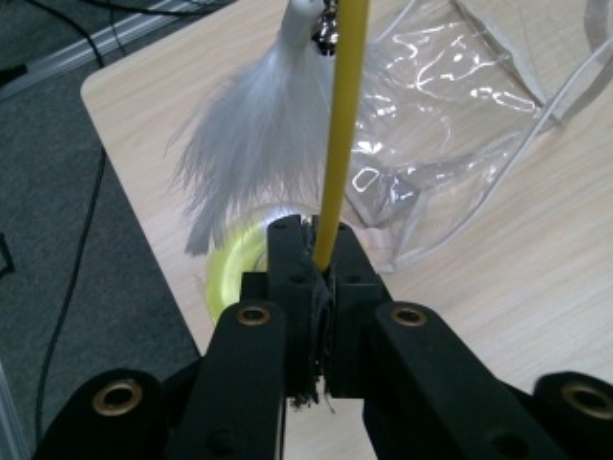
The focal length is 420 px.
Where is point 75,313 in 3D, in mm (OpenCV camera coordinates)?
(-610, 220, 1046)

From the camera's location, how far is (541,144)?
0.473 metres

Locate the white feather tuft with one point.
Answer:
[257, 135]

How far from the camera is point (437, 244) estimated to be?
1.462 feet

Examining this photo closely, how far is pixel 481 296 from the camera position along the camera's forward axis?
1.429 ft

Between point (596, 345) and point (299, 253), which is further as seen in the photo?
point (596, 345)

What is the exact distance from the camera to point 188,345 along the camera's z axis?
1.036 metres

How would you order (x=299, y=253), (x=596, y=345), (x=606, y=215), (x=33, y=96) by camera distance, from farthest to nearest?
(x=33, y=96) → (x=606, y=215) → (x=596, y=345) → (x=299, y=253)

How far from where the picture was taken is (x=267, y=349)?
0.217 ft

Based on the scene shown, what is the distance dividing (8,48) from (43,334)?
2.963 ft

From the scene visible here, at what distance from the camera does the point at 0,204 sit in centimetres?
110.9

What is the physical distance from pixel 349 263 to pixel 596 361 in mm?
441

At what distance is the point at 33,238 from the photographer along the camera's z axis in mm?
1088

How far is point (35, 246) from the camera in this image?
1083mm

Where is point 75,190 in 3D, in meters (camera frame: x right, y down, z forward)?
(-0.653, -0.111, 1.120)

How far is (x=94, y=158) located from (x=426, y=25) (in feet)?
3.233

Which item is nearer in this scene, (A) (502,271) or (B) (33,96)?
(A) (502,271)

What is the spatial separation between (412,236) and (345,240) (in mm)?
344
